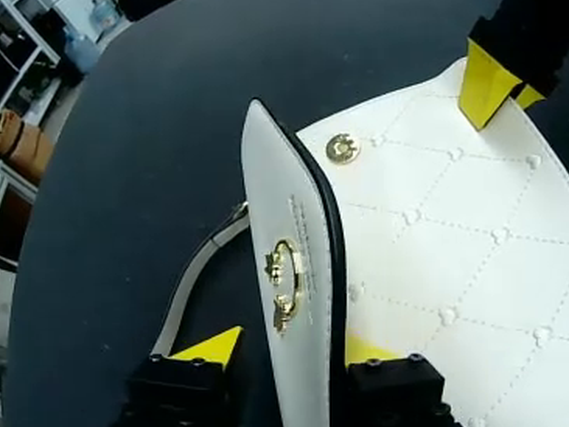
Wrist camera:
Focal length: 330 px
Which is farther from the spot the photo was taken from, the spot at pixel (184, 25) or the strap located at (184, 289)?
The spot at pixel (184, 25).

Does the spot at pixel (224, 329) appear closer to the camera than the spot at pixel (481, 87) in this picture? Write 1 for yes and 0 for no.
0

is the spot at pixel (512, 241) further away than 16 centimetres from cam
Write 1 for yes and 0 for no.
0

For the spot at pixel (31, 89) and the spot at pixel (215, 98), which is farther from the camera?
The spot at pixel (31, 89).

